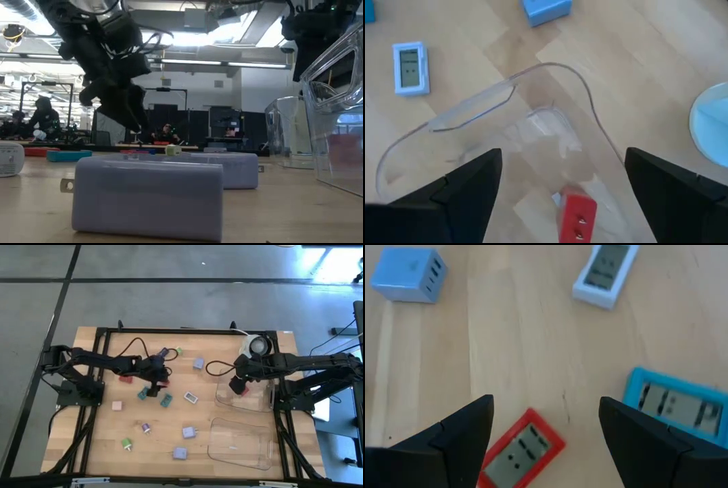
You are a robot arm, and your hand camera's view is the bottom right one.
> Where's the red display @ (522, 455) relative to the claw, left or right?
My answer: left.
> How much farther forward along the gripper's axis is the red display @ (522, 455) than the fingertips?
2.8 centimeters from the fingertips.
